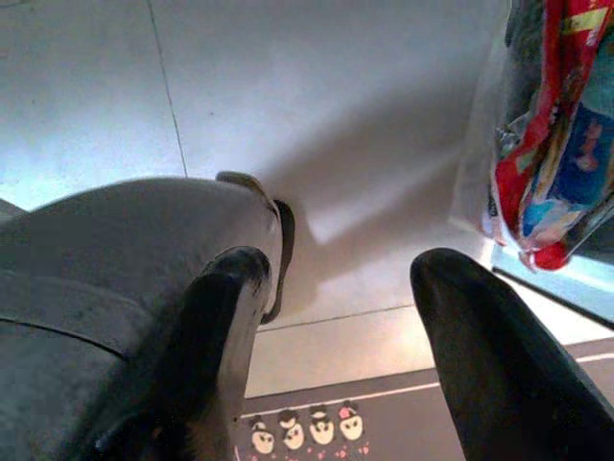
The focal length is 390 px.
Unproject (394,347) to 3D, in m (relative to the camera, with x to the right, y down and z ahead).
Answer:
(0.141, 0.192, 0.615)

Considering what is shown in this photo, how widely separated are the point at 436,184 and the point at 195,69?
0.395 m

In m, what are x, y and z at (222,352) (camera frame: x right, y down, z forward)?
(-0.014, 0.021, 0.064)

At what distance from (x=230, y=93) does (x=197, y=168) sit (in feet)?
0.401

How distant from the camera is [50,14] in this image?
563mm

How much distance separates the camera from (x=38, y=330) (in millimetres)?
84

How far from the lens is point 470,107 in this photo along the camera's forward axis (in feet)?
1.804

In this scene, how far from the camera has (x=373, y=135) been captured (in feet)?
1.865

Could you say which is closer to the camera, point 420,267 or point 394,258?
point 420,267

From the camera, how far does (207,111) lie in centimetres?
57.7

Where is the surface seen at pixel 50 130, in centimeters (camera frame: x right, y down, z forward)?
(-39.1, -14.7, 59.1)

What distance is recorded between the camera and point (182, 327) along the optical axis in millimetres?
67

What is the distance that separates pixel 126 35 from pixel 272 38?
21.5 centimetres

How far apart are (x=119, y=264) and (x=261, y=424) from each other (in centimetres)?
61.5

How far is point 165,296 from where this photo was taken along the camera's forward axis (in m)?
0.100

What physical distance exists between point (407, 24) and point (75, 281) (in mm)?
579

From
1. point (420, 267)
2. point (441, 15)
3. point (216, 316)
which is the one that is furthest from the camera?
point (441, 15)

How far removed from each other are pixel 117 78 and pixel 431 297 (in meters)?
0.621

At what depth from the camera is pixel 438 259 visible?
0.297ft

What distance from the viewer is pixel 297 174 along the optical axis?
0.582 metres

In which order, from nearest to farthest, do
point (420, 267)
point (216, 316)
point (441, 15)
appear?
point (216, 316)
point (420, 267)
point (441, 15)

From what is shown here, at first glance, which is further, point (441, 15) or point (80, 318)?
point (441, 15)

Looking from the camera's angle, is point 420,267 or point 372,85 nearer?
point 420,267
